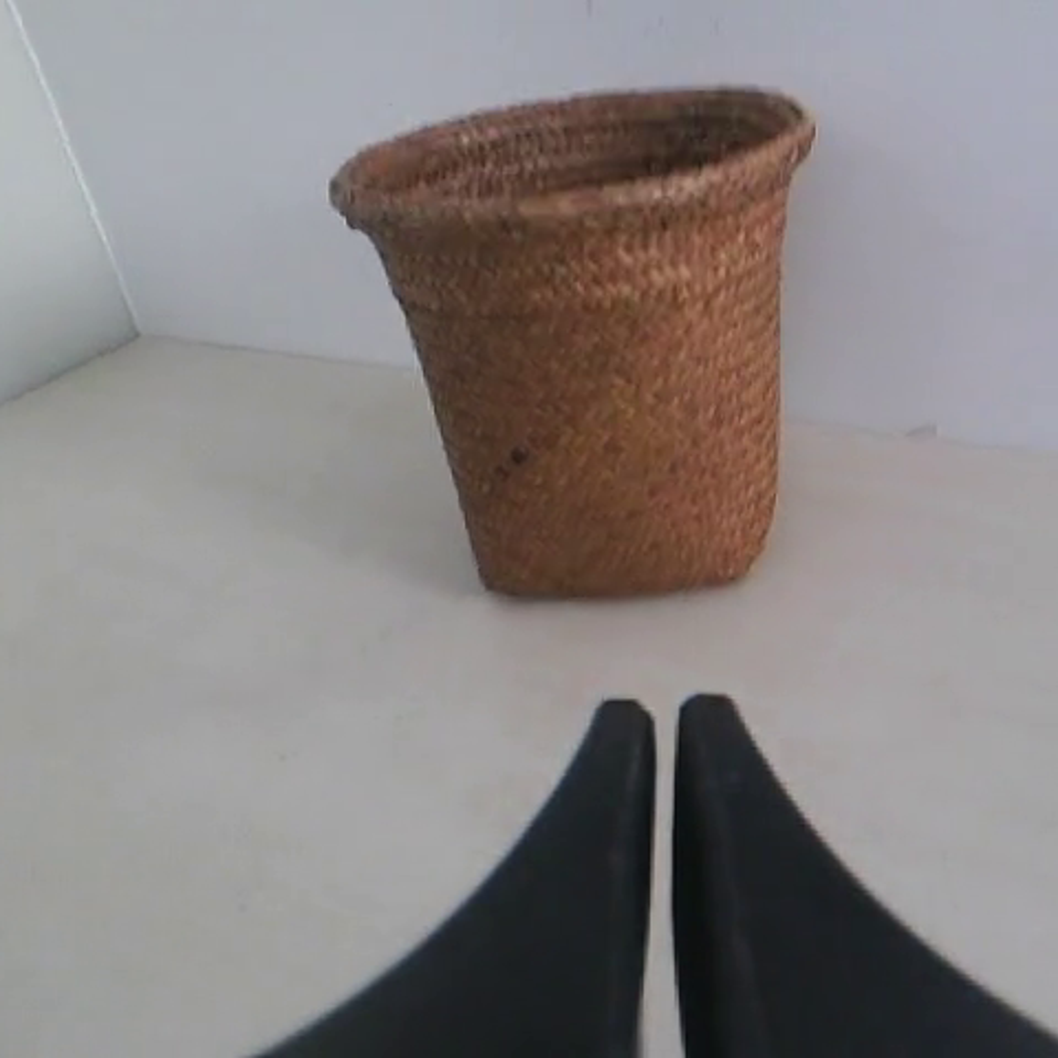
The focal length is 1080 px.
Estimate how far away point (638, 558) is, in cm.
61.1
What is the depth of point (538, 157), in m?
0.701
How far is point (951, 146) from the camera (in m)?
0.634
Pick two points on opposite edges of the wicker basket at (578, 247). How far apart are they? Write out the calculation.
Physical span: about 31.6 cm
Edges: (571, 100), (571, 594)
Apparent span = 594 - 100 = 494 px
